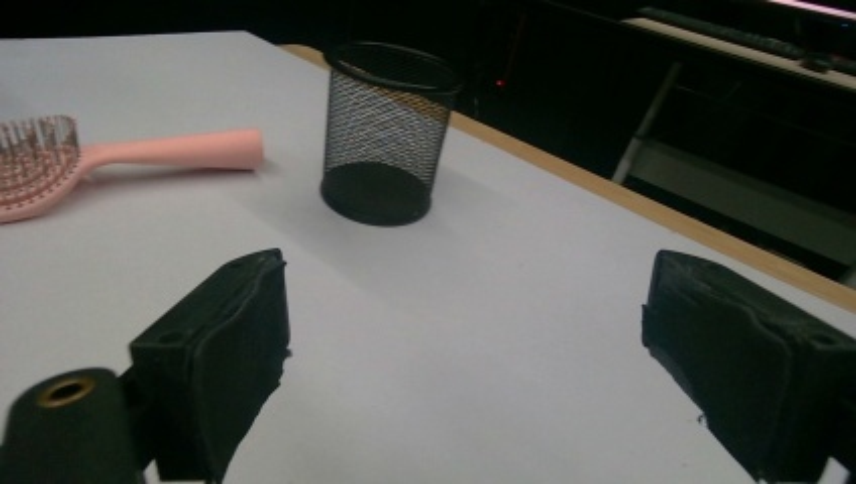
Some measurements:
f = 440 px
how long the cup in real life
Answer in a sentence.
I make the cup about 12.4 cm.
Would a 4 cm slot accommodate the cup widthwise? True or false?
false
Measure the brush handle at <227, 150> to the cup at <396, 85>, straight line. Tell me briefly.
Around 13.8 cm.
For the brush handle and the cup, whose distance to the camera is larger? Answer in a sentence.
It would be the brush handle.
